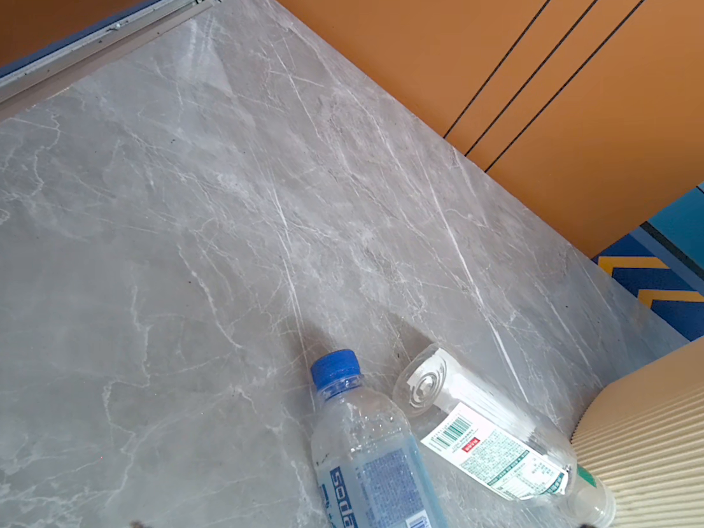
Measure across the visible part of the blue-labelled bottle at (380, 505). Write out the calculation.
True span ≈ 6.2 cm
Edges: (331, 524), (431, 486)
Span in pixels = √((431 − 331)² + (524 − 486)²) = 107 px
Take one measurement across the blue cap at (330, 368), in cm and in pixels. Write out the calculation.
True span ≈ 3.2 cm
Edges: (311, 376), (357, 359)
Span in pixels = √((357 − 311)² + (376 − 359)²) = 49 px
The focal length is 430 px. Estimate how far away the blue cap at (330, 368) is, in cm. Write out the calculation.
Depth = focal length × true span ÷ span in pixels = 430 × 3.2 ÷ 49 = 28.1 cm
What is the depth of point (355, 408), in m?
0.265
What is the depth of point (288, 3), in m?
0.527
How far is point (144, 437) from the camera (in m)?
0.243
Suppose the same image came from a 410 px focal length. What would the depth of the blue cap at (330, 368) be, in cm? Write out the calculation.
Depth = focal length × true span ÷ span in pixels = 410 × 3.2 ÷ 49 = 26.8 cm
